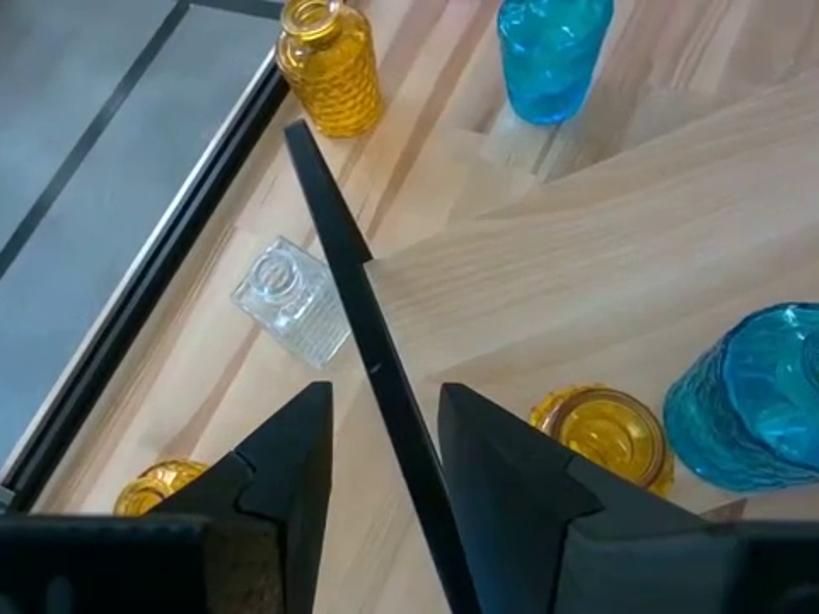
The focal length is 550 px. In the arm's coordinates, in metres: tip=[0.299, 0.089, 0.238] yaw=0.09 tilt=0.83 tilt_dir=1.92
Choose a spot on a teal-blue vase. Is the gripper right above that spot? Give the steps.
Teal-blue vase: at (553, 31)
Where the gripper would land: (477, 520)
Gap right in the picture ≈ 0.081 m
Gap up in the picture ≈ 0.273 m
Picture right, in the arm's axes = (cos(yaw), sin(yaw)) = (cos(0.09), sin(0.09)) = (0.996, 0.090)
Picture up, in the arm's axes = (-sin(yaw), cos(yaw)) = (-0.090, 0.996)
Move = gap right × picture right + gap up × picture up = 0.081 × (0.996, 0.090) + 0.273 × (-0.090, 0.996) = (0.056, 0.279) m
Goal = tip + move = (0.299, 0.089) + (0.056, 0.279) = (0.355, 0.368) m
Distance to move = √(0.056² + 0.279²) = 0.285 m
Lined up (within 0.02 m)? 0.285 ≥ 0.02, so no
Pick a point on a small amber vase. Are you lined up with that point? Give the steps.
Small amber vase: at (326, 60)
Where the gripper would land: (477, 520)
Gap right in the picture ≈ -0.066 m
Gap up in the picture ≈ 0.297 m
Picture right, in the arm's axes = (cos(yaw), sin(yaw)) = (cos(0.09), sin(0.09)) = (0.996, 0.090)
Picture up, in the arm's axes = (-sin(yaw), cos(yaw)) = (-0.090, 0.996)
Move = gap right × picture right + gap up × picture up = -0.066 × (0.996, 0.090) + 0.297 × (-0.090, 0.996) = (-0.092, 0.290) m
Goal = tip + move = (0.299, 0.089) + (-0.092, 0.290) = (0.207, 0.379) m
Distance to move = √((-0.092)² + 0.290²) = 0.304 m
Lined up (within 0.02 m)? 0.304 ≥ 0.02, so no
